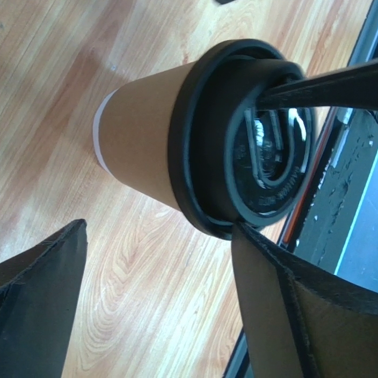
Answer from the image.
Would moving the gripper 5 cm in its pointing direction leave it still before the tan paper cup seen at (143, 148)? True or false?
false

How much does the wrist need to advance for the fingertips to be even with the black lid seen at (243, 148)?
1.8 cm

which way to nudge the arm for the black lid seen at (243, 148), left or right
right

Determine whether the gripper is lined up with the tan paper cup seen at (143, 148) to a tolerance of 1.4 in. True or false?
true

